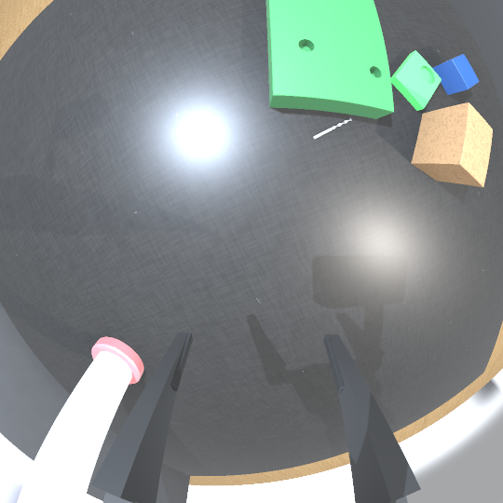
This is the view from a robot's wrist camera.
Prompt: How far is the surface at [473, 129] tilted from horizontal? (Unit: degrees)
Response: about 0 degrees

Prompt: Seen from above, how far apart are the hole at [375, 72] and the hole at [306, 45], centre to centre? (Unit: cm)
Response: about 6.9 centimeters

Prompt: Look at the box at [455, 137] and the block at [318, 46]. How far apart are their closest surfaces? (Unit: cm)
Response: about 6.0 centimeters

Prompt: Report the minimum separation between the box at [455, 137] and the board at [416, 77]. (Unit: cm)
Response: about 0.8 centimeters

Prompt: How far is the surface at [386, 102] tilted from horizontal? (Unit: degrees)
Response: about 0 degrees

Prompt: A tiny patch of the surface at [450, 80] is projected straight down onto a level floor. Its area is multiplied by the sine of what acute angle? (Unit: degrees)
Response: about 0 degrees

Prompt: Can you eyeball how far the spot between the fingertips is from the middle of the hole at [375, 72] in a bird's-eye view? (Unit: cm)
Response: about 23.0 centimeters

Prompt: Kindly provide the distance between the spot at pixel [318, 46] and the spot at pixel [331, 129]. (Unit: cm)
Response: about 8.6 centimeters

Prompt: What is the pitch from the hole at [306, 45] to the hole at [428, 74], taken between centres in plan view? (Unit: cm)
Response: about 16.4 centimeters

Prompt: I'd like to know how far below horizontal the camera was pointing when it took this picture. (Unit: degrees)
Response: about 71 degrees

